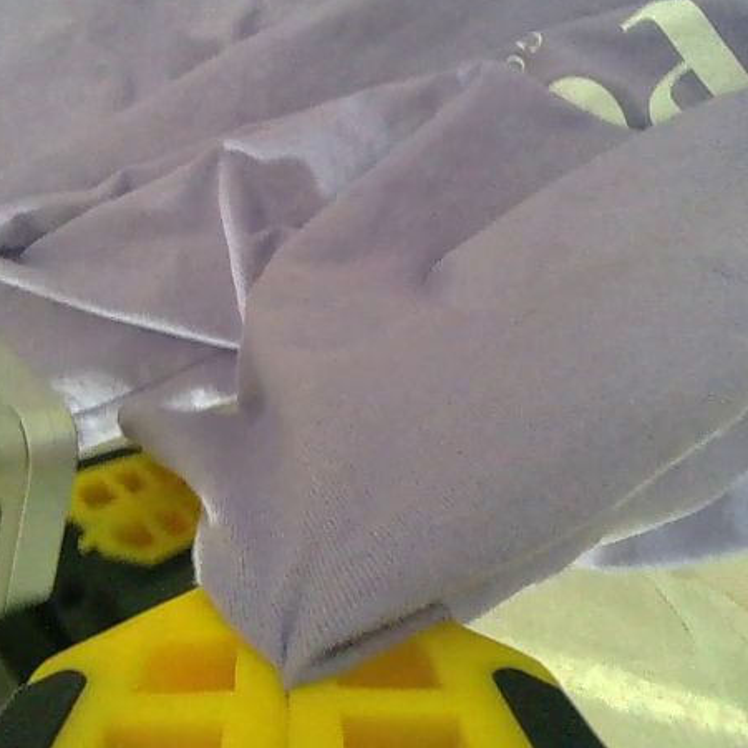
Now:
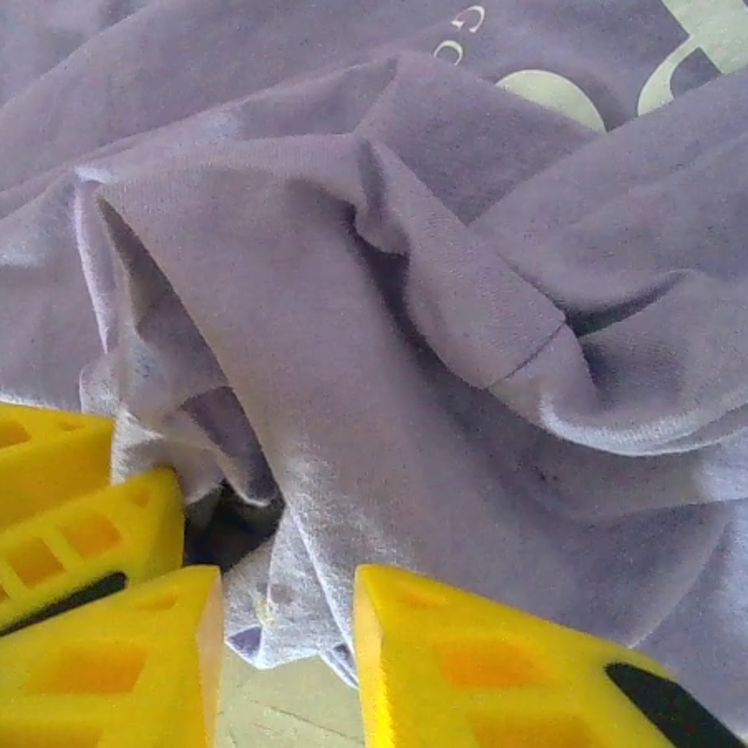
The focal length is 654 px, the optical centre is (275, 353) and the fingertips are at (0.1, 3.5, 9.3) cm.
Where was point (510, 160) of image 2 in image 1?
[555, 141]
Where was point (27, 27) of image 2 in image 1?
[166, 37]
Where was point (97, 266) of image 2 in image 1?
[233, 221]
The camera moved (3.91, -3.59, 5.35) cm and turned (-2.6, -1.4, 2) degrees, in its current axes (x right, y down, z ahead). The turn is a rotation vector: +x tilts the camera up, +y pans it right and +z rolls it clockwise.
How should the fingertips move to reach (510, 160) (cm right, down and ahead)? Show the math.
In image 1: (555, 141)
Lens distortion: small
With the camera's turn undone = (555, 141) rotated by (2.6, 1.4, -2) degrees = (571, 95)
Disparity in y = 95 − 160 = -65 px
Pixels from centre = 95 − 353 = -258 px
Depth = (focal length × move down − pixels from centre × move ahead) ÷ disparity = (654 × (-3.59) − (-258) × 5.35) ÷ (-65) = (-2347.86 − (-1380.3)) ÷ (-65) = -967.56 ÷ (-65) = 14.9 cm
Right of the camera = (x − centre x) × depth ÷ focal length = (510 − 275) × 14.9 ÷ 654 = 5.4 cm
Down from the camera = (y − centre y) × depth ÷ focal length = (160 − 353) × 14.9 ÷ 654 = -4.4 cm
From the fingertips = (right, down, depth) − fingertips = (5.4, -4.4, 14.9) − (0.1, 3.5, 9.3) = (5.3, -7.9, 5.6) cm
Is that point where the fingertips would close? no
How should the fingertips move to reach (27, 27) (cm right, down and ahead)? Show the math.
In image 1: (166, 37)
Lens distortion: small
With the camera's turn undone = (166, 37) rotated by (2.6, 1.4, -2) degrees = (168, 5)
Disparity in x = 168 − 27 = 141 px
Pixels from centre = 168 − 275 = -107 px
Depth = (focal length × move right − pixels from centre × move ahead) ÷ disparity = (654 × 3.91 − (-107) × 5.35) ÷ 141 = (2557.14 − (-572.45)) ÷ 141 = 3129.59 ÷ 141 = 22.2 cm
Right of the camera ≈ -8.5 cm
Down from the camera ≈ -11.2 cm
From the fingertips = (right, down, depth) − fingertips = (-8.5, -11.2, 22.2) − (0.1, 3.5, 9.3) = (-8.6, -14.7, 12.9) cm
Is that point where the fingertips would close? no
